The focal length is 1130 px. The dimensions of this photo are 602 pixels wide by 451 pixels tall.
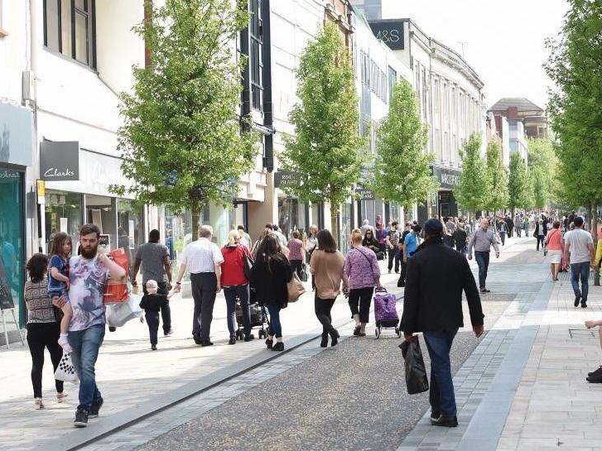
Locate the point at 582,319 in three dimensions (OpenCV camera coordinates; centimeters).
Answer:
(484, 162, 1927)

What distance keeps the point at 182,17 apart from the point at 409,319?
41.7ft

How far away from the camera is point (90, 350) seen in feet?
32.4

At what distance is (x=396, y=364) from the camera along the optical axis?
13.7m

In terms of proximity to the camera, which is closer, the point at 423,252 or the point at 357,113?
the point at 423,252

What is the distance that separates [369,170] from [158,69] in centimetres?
3289

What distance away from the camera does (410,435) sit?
8.77 meters

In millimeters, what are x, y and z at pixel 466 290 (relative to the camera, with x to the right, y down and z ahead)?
(1367, 533, 9267)

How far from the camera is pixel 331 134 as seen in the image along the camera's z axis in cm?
3692

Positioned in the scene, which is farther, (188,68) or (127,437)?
(188,68)

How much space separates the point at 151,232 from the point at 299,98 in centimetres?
2199

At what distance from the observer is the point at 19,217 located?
60.2 feet

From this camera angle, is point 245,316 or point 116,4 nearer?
point 245,316

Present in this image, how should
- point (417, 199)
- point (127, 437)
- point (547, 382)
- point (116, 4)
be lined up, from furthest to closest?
1. point (417, 199)
2. point (116, 4)
3. point (547, 382)
4. point (127, 437)

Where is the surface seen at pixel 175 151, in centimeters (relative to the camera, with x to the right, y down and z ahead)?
(-221, -132, 1995)

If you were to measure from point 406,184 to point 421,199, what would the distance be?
2.74 metres

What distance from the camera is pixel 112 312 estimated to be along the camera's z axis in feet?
36.4

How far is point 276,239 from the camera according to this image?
15723mm

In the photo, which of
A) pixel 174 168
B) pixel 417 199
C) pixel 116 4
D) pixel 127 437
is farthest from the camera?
pixel 417 199

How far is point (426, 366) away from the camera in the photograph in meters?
13.3

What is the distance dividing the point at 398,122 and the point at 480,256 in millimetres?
27050

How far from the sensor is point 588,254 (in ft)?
75.8

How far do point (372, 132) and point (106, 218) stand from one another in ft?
120
